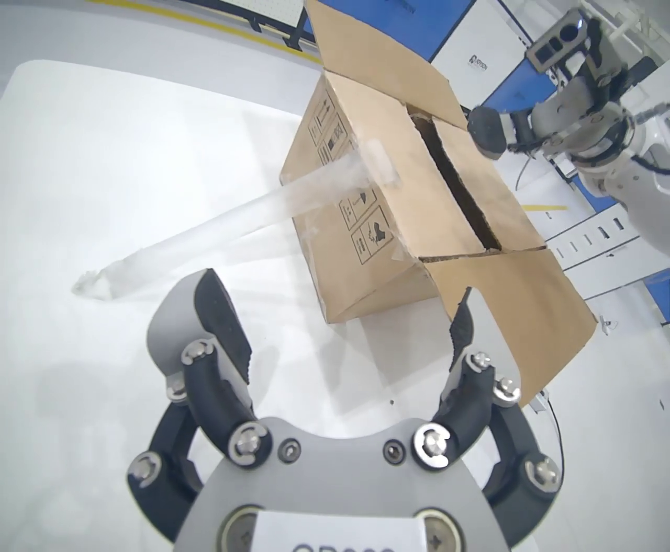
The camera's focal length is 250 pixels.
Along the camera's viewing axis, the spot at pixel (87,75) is 0.295 m out.
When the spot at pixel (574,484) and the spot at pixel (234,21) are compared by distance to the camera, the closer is the spot at pixel (574,484).
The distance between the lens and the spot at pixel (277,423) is 0.064 m.
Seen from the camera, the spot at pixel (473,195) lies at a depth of 0.323 m.
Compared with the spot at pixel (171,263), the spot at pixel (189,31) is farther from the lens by 1.170 m.
